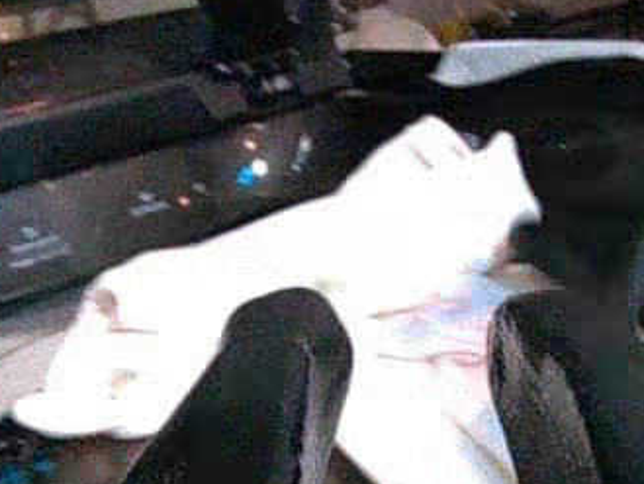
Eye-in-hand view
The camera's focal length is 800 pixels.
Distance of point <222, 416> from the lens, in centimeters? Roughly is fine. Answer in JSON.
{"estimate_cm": 7}
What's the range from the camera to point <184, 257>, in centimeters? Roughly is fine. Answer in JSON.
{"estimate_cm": 33}
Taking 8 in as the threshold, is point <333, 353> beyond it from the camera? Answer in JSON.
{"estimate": false}
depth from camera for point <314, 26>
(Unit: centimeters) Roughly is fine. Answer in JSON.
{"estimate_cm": 68}
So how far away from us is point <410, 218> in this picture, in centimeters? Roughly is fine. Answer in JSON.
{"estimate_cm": 32}
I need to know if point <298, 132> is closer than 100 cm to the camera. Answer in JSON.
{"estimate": true}
